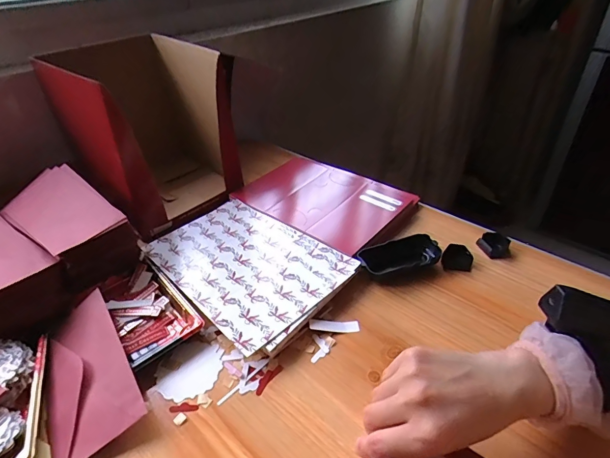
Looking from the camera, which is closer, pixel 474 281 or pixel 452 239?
pixel 474 281

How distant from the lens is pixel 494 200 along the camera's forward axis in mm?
1936

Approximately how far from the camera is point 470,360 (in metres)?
0.305

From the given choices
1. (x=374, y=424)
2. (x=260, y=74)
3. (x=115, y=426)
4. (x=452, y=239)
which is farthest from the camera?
(x=260, y=74)

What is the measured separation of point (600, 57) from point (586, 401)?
157.3 cm

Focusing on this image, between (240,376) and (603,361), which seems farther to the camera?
(240,376)

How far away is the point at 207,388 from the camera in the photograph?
0.392 meters

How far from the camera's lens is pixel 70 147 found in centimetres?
67.4

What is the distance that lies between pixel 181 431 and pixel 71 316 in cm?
21.0

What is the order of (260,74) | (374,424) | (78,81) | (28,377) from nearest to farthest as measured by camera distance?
(374,424) → (28,377) → (78,81) → (260,74)

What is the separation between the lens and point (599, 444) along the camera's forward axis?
0.328 metres

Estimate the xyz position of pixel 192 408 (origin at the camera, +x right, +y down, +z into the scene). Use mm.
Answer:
(-113, 180, 375)

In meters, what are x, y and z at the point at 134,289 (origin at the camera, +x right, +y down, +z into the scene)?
(-0.226, 0.080, 0.496)

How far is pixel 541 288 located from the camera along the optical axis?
1.549 ft

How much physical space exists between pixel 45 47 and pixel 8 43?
0.062 meters

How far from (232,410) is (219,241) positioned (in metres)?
0.244

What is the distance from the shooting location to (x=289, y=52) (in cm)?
128.6

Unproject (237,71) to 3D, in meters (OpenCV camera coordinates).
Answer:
(-0.145, -0.336, 0.800)

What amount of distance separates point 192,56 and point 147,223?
0.278 m

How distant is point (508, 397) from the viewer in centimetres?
28.5

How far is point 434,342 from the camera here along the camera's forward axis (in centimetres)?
42.3

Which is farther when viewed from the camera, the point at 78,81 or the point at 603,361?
the point at 78,81

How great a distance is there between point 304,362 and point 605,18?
4.634 ft
